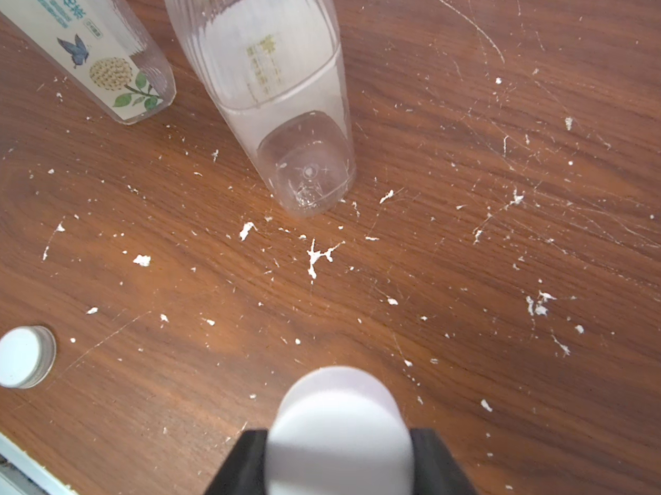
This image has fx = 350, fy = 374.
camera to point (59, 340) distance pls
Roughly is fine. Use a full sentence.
The range from the camera to point (59, 340) is 260 millimeters.
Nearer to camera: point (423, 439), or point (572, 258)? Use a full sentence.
Of point (572, 258) and point (423, 439), the one nearer the lens is point (423, 439).
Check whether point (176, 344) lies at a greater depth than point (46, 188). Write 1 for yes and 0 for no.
0
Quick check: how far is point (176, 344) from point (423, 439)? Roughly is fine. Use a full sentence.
The distance separating point (176, 344) and point (423, 439) is roughly 210 millimeters.
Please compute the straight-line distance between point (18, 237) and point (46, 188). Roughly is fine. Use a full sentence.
The distance of point (18, 237) from point (46, 188) is about 44 millimeters.
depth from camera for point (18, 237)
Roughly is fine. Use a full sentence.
Point (18, 237) lies at roughly 289 millimeters from the camera.
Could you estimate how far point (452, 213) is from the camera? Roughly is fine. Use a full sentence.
From where the picture was taken, point (452, 213) is about 257 millimeters away.
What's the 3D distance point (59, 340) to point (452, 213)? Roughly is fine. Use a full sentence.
From point (59, 340) to point (452, 213) it is 305 millimeters.
